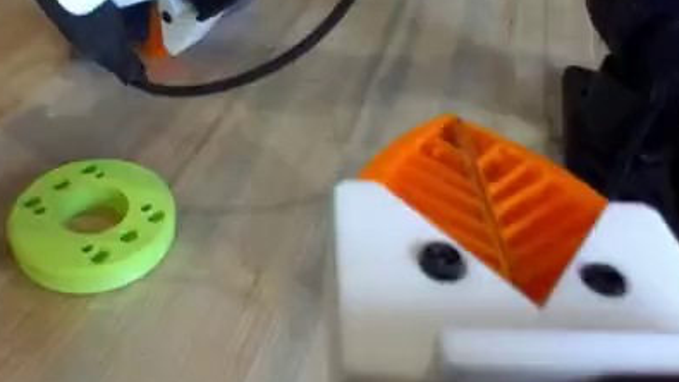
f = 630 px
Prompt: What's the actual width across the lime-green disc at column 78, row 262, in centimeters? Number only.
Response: 8.7

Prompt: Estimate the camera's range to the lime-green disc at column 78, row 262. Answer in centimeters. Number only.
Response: 31.9

